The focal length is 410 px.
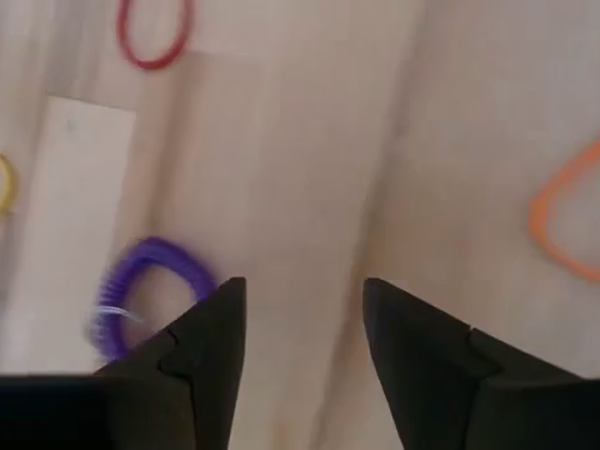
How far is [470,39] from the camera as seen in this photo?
0.131 m

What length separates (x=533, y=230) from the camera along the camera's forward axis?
0.422 feet

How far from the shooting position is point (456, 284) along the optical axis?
0.436 feet

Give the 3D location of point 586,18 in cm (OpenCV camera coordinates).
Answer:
(8.4, -6.1, 12.5)

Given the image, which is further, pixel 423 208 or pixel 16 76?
pixel 16 76

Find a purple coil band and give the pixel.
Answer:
(134, 290)

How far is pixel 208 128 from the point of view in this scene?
0.145 meters

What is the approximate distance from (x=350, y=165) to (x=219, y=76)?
5.7 centimetres

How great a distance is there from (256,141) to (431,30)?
67mm

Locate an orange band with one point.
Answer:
(591, 219)

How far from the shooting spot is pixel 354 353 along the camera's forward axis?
139 millimetres

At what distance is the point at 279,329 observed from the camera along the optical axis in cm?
14.3

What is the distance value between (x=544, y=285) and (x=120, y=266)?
0.470 ft

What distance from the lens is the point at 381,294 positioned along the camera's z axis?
0.310 ft

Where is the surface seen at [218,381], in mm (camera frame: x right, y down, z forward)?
(-15, 29, 73)

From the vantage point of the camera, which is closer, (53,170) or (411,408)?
(411,408)

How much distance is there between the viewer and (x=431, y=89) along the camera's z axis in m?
0.133

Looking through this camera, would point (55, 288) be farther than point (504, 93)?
Yes

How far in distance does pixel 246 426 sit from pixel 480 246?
10.2cm
